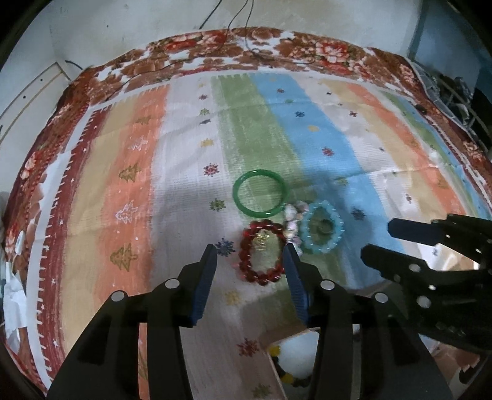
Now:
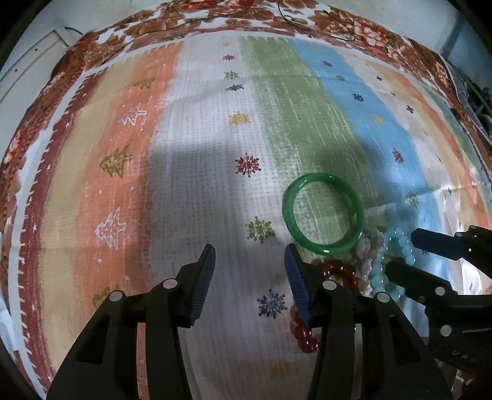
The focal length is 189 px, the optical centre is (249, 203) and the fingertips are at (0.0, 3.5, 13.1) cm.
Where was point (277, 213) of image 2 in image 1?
[229, 196]
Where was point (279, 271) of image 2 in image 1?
[228, 227]
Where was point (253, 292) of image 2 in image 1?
[212, 240]
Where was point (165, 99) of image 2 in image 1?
[159, 132]
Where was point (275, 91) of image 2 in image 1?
[232, 121]
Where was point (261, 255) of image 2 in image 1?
[217, 218]
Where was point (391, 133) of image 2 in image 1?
[325, 136]
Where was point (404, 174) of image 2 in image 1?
[334, 164]
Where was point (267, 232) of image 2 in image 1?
[221, 206]
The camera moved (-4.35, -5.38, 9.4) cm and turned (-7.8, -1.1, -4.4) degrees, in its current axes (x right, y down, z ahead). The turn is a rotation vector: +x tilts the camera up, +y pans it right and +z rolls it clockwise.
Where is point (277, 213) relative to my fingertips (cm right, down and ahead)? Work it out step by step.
Match in image 1: (229, 196)
Lens distortion: small
Without the rotation = (229, 196) rotated by (7.8, 1.1, 4.4) degrees = (234, 169)
Disparity in y = 169 − 213 = -44 px
Pixels from centre = 169 − 203 = -34 px
Depth = (focal length × move down − pixels from centre × move ahead) ÷ disparity = (189 × (-5.38) − (-34) × 9.4) ÷ (-44) = (-1016.82 − (-319.6)) ÷ (-44) = -697.22 ÷ (-44) = 15.8 cm
Right of the camera = (x − centre x) × depth ÷ focal length = (277 − 249) × 15.8 ÷ 189 = 2.3 cm
Down from the camera = (y − centre y) × depth ÷ focal length = (213 − 203) × 15.8 ÷ 189 = 0.8 cm
Offset = (right, down, depth) − fingertips = (2.3, 0.8, 15.8) − (0.0, 3.5, 13.1) = (2.3, -2.7, 2.7) cm
Between the fingers? no
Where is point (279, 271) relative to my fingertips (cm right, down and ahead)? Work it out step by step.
Match in image 1: (228, 227)
Lens distortion: small
Without the rotation = (228, 227) rotated by (7.8, 1.1, 4.4) degrees = (231, 200)
Disparity in y = 200 − 271 = -71 px
Pixels from centre = 200 − 203 = -3 px
Depth = (focal length × move down − pixels from centre × move ahead) ÷ disparity = (189 × (-5.38) − (-3) × 9.4) ÷ (-71) = (-1016.82 − (-28.2)) ÷ (-71) = -988.62 ÷ (-71) = 13.9 cm
Right of the camera ≈ 2.3 cm
Down from the camera ≈ 5.3 cm
Offset = (right, down, depth) − fingertips = (2.3, 5.3, 13.9) − (0.0, 3.5, 13.1) = (2.3, 1.8, 0.8) cm
Between the fingers? no
